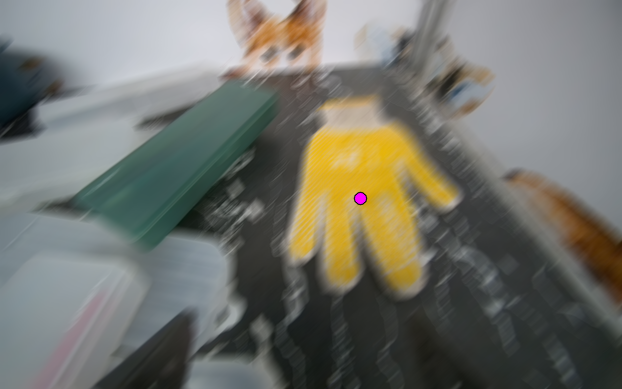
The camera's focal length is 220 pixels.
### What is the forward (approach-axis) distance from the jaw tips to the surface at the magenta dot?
Roughly 0.120 meters.

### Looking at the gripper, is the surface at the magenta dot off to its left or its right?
The answer is right.

